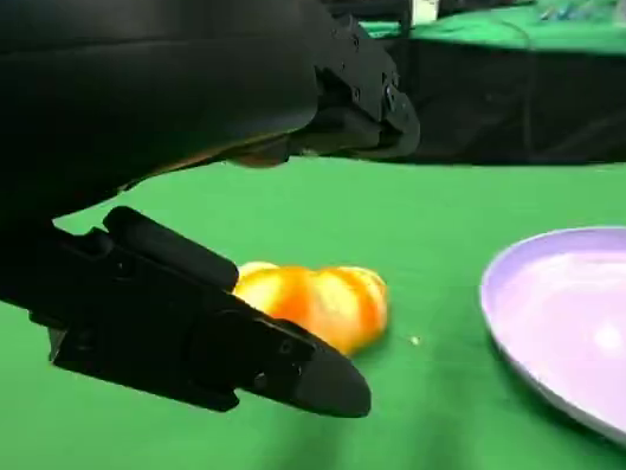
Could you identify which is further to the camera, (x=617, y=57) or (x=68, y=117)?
(x=617, y=57)

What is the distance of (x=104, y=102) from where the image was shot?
62 millimetres

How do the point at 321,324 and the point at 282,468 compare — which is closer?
the point at 282,468

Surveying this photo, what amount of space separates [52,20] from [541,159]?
3.274ft

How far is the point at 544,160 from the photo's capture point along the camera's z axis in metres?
0.92

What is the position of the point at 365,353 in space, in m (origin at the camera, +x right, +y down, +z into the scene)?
(0.030, 0.068, 0.266)

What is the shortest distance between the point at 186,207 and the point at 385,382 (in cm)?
30.8

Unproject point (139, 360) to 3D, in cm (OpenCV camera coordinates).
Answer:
(-3.2, 2.3, 8.6)

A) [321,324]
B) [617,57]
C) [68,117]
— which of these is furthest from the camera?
[617,57]

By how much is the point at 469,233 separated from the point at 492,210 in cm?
4.9

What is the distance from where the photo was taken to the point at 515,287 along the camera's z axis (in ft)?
0.96

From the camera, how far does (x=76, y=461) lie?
0.724 feet

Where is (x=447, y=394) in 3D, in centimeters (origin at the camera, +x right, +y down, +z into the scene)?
(6.9, 8.2, 23.2)

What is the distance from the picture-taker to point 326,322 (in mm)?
240

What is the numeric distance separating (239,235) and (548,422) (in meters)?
0.28

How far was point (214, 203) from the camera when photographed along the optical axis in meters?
0.49

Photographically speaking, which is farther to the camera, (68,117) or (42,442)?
(42,442)

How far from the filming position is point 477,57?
0.87 meters

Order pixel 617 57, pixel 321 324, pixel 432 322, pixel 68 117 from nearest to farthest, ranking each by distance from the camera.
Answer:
pixel 68 117 → pixel 321 324 → pixel 432 322 → pixel 617 57

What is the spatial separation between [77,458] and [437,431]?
0.565 feet

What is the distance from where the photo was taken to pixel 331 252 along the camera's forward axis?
37.0 cm

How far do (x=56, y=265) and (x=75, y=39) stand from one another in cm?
3.7

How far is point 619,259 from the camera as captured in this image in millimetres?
307
